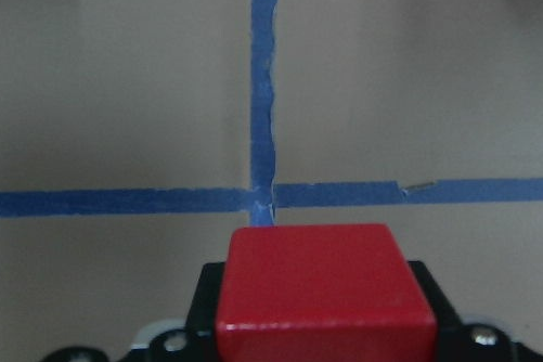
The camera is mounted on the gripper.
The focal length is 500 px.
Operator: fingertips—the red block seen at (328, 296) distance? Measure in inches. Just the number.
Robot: 1.8
